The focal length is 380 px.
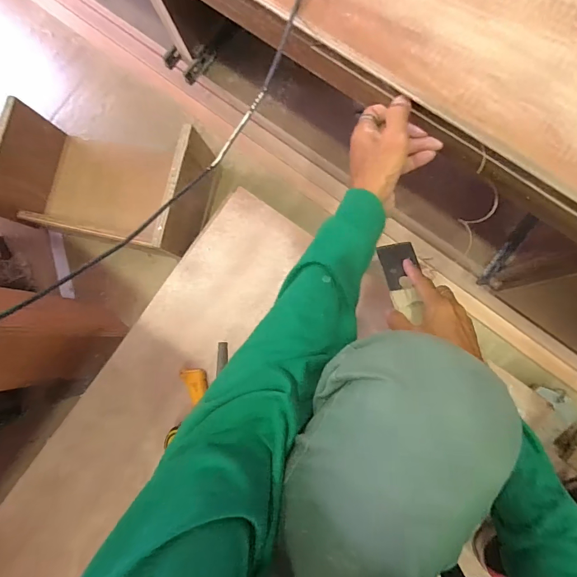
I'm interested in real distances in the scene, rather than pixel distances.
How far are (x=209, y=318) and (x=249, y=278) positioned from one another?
0.312 feet

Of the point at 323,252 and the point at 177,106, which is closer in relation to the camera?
the point at 323,252

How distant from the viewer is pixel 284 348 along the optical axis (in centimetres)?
32.7

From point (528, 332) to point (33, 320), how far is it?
923 mm

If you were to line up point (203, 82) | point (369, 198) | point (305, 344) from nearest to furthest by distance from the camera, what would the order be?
point (305, 344) < point (369, 198) < point (203, 82)

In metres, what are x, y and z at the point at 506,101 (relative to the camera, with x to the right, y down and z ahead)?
(0.203, -0.175, 0.355)

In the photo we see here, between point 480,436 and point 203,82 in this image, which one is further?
point 203,82

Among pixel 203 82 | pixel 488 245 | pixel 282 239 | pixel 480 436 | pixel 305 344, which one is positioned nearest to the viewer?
pixel 480 436

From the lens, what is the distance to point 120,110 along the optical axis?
912 millimetres

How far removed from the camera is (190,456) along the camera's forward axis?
0.271 m

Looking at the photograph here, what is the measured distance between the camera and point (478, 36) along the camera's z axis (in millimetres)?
365

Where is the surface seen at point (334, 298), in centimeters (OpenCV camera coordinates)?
(4.3, 0.9, 35.9)

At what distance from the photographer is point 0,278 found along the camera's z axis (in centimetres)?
85.7

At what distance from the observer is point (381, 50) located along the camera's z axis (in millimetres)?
371

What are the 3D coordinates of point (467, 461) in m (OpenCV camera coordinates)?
(0.094, 0.091, 0.203)

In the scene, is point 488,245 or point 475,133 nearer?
point 475,133

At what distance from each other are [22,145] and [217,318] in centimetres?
59.5

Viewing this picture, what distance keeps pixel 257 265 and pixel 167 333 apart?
7.76 inches

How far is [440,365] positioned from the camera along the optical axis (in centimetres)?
22.2

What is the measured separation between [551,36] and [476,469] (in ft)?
1.299

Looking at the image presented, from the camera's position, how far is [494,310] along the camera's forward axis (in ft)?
2.467

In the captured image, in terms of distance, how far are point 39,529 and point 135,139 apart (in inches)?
32.61

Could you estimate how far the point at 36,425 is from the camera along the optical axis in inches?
35.82
